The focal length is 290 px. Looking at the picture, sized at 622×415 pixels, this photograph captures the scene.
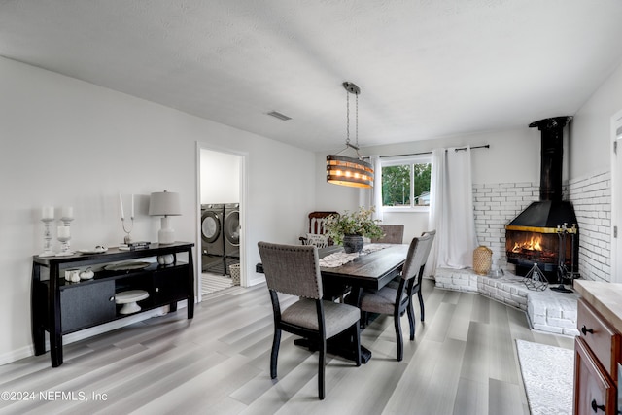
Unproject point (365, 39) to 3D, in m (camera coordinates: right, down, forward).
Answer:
(0.38, -1.17, 2.00)

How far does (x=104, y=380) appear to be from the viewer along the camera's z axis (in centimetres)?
202

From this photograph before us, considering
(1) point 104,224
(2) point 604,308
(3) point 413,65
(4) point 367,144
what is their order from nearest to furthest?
(2) point 604,308 < (3) point 413,65 < (1) point 104,224 < (4) point 367,144

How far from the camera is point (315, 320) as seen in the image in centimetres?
191

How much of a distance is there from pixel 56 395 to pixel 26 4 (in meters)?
2.39

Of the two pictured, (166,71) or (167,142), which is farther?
(167,142)

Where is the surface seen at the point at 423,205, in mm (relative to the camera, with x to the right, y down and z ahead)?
(1951, -34, 5016)

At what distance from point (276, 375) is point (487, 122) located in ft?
13.3

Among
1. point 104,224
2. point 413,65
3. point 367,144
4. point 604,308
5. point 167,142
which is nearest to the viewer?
point 604,308

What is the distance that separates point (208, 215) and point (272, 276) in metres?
3.75

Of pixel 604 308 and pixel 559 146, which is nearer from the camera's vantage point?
pixel 604 308

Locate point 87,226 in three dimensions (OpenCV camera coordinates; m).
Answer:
(-2.09, 0.18, 2.71)

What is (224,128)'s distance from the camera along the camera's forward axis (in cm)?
406

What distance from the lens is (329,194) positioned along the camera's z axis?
587 centimetres

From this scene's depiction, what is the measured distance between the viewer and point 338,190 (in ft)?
18.9

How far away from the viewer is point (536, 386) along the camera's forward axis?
6.31ft

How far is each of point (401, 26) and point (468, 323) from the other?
9.31ft

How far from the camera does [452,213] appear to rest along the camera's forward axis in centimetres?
457

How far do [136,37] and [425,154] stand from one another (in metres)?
4.35

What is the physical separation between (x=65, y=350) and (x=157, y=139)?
2.18m

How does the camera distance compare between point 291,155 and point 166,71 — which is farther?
point 291,155

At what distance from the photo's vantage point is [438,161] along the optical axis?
4.70 m

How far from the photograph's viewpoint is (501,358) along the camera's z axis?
7.55ft
